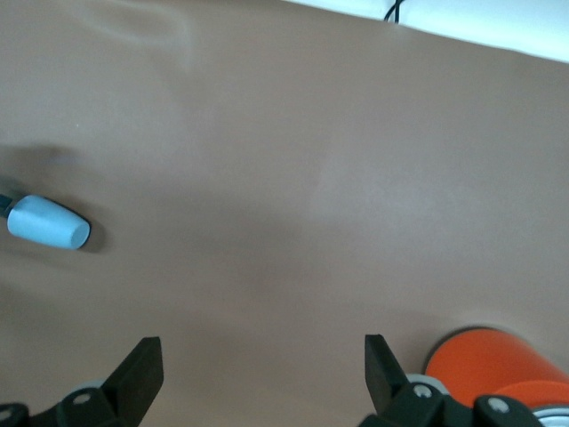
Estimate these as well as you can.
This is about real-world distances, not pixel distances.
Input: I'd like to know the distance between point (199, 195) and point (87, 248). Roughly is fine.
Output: ~24 cm
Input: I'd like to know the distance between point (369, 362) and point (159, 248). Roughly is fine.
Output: ~55 cm
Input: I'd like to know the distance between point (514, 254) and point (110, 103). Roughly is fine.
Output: ~73 cm
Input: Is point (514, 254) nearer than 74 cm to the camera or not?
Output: Yes
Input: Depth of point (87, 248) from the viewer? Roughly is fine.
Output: The depth is 64 cm.
